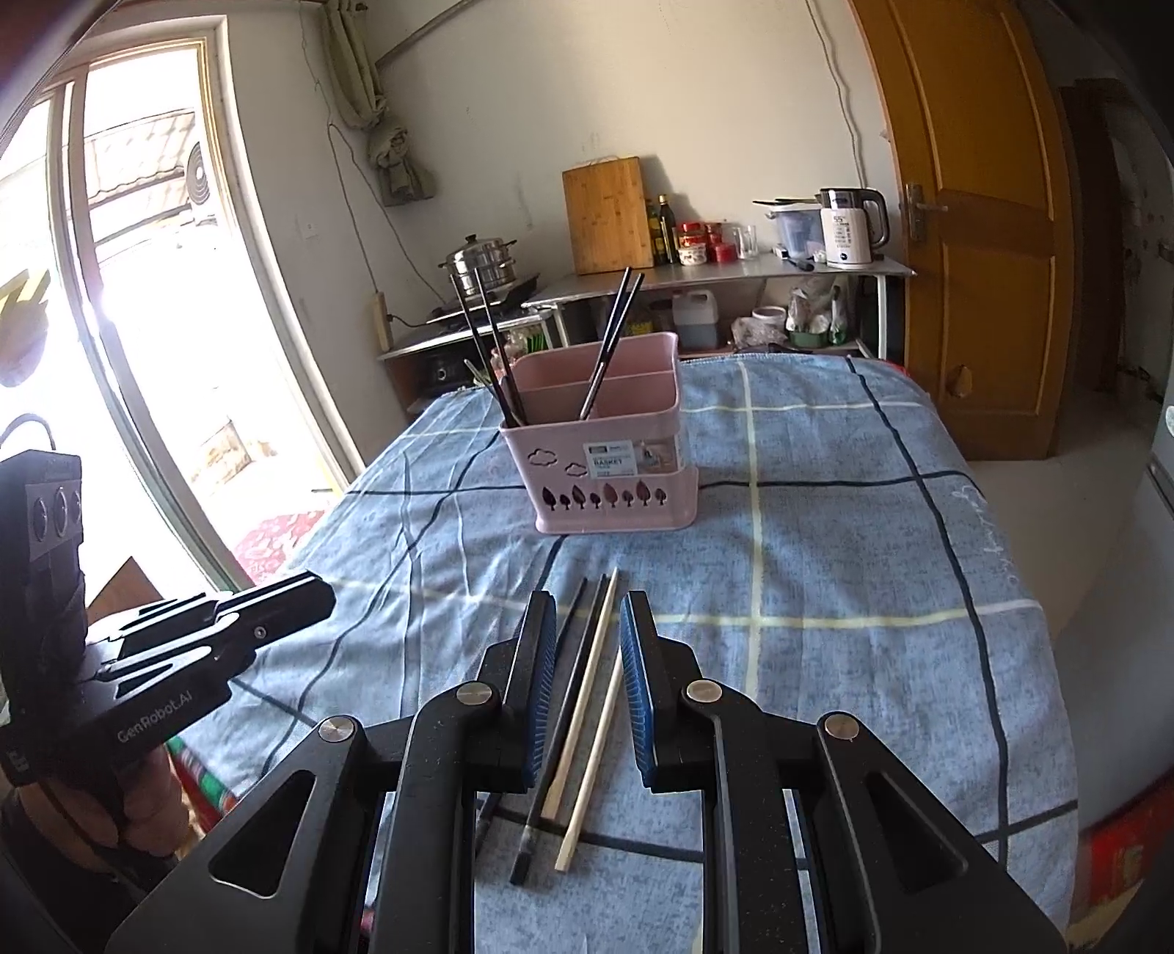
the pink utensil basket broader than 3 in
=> yes
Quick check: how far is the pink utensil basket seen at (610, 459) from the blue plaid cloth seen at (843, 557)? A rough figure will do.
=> about 8 in
